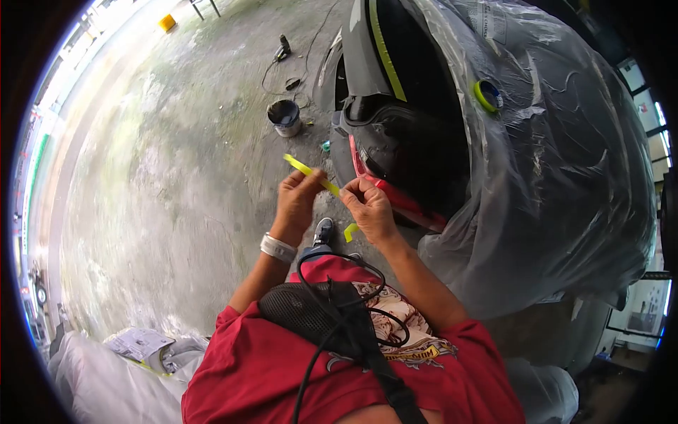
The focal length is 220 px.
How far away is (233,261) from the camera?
1387 millimetres

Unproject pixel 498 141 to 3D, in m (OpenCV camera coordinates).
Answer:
(0.322, -0.165, 0.353)

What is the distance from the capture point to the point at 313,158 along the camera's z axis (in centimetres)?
148.7

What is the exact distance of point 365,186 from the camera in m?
0.37

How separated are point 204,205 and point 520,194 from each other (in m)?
1.79

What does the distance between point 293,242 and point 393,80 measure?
0.36 metres

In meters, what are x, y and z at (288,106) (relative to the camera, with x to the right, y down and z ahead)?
(-0.397, -0.788, 1.321)

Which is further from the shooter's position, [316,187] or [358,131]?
[358,131]

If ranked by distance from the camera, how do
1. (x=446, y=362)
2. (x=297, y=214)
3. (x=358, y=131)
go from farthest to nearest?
1. (x=358, y=131)
2. (x=297, y=214)
3. (x=446, y=362)

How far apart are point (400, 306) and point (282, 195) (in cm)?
28.6

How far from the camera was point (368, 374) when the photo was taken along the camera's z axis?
20.1cm

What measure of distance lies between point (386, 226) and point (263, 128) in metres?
1.51

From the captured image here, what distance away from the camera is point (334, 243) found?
1.41m

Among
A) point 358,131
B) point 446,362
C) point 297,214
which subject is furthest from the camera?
point 358,131

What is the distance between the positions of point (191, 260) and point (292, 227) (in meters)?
1.48

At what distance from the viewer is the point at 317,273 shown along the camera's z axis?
0.60 m

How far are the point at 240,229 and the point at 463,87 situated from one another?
150.9 centimetres

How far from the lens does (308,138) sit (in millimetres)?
1509

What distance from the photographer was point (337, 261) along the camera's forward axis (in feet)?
2.31

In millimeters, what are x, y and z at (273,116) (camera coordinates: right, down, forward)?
(-480, -691, 1277)

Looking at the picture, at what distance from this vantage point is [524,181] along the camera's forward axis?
1.195 ft

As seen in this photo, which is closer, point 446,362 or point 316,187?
point 446,362
